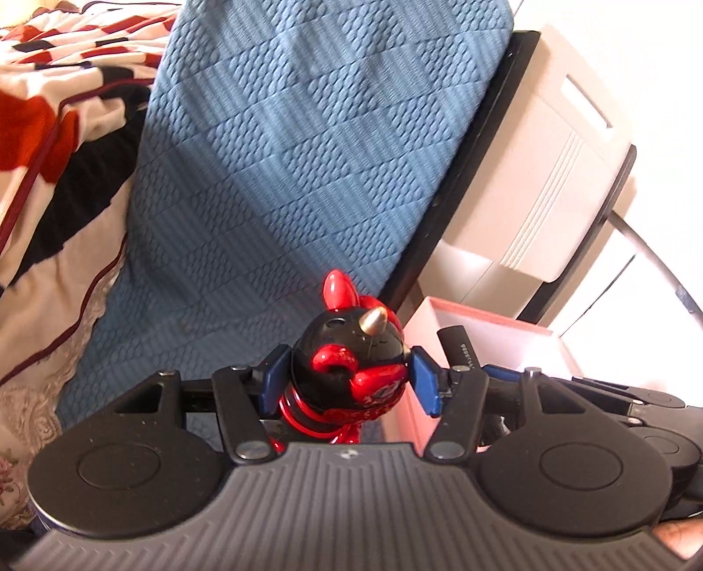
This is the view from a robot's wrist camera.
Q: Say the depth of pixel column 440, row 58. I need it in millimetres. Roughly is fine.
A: 293 mm.
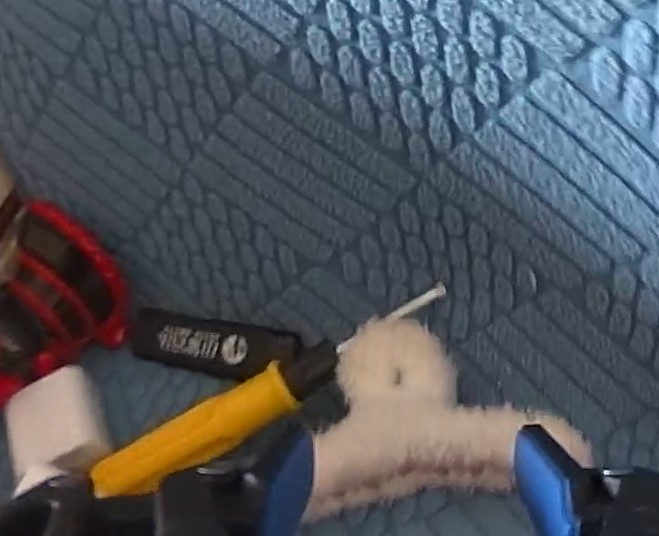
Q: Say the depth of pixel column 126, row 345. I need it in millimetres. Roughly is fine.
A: 311 mm.
